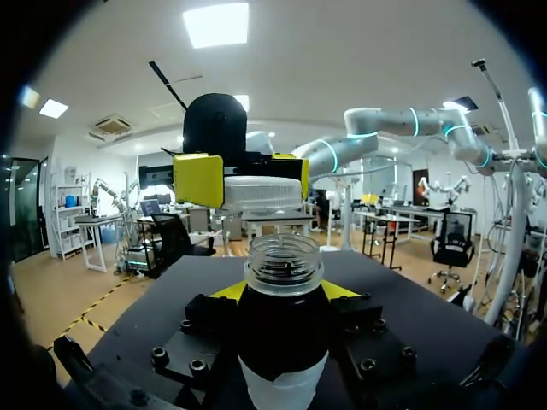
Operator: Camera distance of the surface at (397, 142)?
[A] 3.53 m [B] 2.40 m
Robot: A
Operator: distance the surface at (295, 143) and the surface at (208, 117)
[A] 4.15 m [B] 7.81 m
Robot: A
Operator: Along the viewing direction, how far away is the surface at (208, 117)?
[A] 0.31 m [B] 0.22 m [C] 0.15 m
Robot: C
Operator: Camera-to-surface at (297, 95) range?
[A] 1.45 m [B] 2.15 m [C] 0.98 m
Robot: B
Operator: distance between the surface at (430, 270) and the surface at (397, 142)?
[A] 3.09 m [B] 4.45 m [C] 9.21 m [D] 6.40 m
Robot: A
